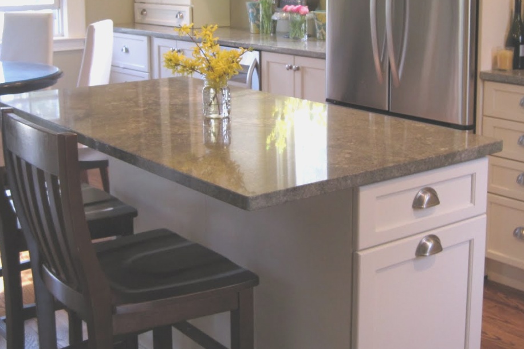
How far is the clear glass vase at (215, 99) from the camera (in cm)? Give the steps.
Edge pixels: (206, 84), (206, 118)
True size ≈ 10.6 cm
Apparent size = 118 - 84 = 34 px
Focal length ≈ 820 px
Distance from the camera = focal length * true size / apparent size = 820 * 10.6 / 34 = 255.6 cm
